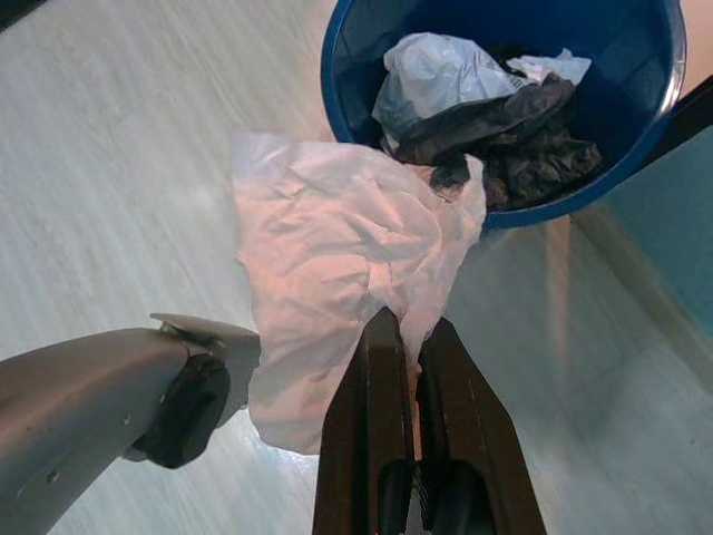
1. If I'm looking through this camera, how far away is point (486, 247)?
61.6 cm.
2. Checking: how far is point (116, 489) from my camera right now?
64.7 cm.
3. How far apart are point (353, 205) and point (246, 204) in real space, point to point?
4.0 cm.
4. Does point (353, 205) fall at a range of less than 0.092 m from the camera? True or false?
False.
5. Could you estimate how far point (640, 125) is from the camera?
36.3 cm.
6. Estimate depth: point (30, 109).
78.2 cm.
